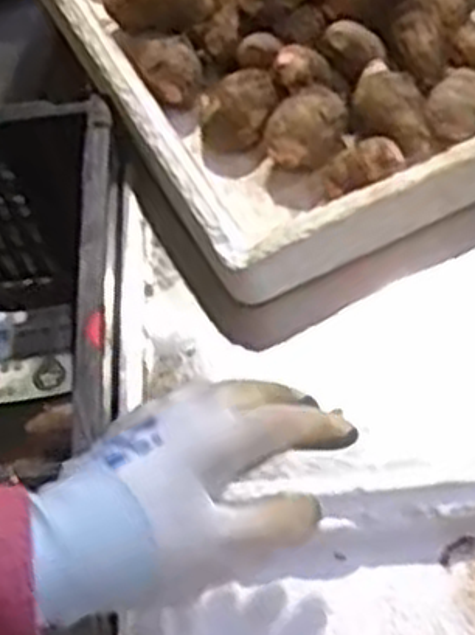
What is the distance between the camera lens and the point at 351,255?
0.684 m

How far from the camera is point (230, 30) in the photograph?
2.515 feet

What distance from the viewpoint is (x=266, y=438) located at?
44.7 centimetres

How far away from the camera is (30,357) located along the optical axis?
826 mm

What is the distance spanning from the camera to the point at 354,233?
671 mm

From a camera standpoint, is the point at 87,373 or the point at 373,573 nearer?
the point at 373,573

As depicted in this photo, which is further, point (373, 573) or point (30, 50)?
point (30, 50)

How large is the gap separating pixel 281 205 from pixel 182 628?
299 millimetres

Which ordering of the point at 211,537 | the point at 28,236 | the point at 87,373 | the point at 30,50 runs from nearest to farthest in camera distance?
the point at 211,537
the point at 87,373
the point at 28,236
the point at 30,50

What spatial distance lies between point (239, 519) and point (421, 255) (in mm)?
320

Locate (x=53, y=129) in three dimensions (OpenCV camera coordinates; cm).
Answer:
(-12.7, -13.0, 78.4)

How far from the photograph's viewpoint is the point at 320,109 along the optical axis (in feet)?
2.302

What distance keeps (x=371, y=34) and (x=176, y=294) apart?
216mm

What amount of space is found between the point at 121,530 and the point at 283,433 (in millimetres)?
81

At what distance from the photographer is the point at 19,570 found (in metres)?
0.390

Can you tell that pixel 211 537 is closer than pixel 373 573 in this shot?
Yes

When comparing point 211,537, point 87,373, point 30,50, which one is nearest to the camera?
point 211,537

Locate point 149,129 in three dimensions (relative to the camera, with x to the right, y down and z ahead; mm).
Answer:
(-55, -120, 716)

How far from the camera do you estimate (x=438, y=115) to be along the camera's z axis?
702 mm

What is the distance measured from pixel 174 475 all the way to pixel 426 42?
42.0 centimetres

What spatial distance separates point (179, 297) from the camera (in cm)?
69.9

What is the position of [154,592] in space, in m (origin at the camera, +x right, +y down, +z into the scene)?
(-0.032, 0.106, 0.415)

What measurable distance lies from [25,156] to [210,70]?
14.9cm
